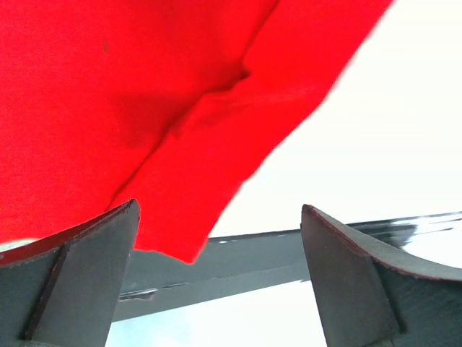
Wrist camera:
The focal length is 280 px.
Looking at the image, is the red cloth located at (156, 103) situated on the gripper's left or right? left
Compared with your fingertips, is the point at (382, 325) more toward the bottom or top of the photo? Bottom.
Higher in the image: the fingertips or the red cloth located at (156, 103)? The red cloth located at (156, 103).
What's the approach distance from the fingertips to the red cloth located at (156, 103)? Roughly 2.3 in.
